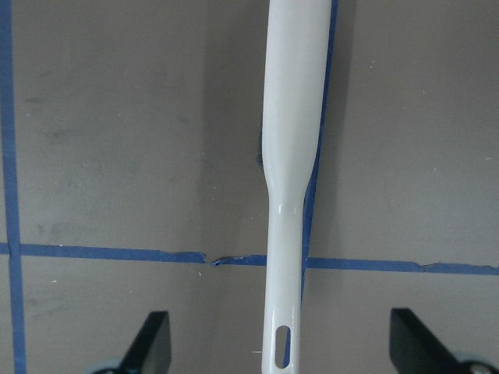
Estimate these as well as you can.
> Find the gripper displacement, left-right and up-down in the camera view, that aligns it with the white brush handle @ (x=299, y=22). Answer in centimeters.
right 1.7 / up 15.4
> would 20 cm of forward travel leave the gripper short of the white brush handle @ (x=299, y=22)
Return a boolean.
False
